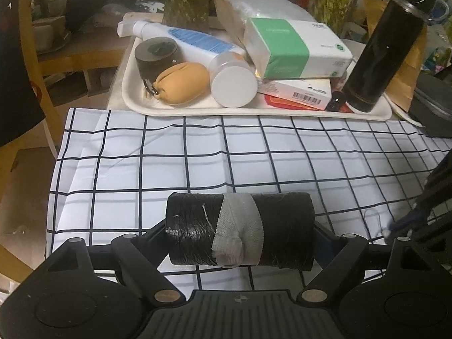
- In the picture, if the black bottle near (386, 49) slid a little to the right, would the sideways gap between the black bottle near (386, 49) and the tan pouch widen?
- yes
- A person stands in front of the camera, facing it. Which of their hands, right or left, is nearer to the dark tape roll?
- right
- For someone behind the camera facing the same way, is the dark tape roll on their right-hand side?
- no
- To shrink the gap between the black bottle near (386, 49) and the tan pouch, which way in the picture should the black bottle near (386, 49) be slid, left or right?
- left
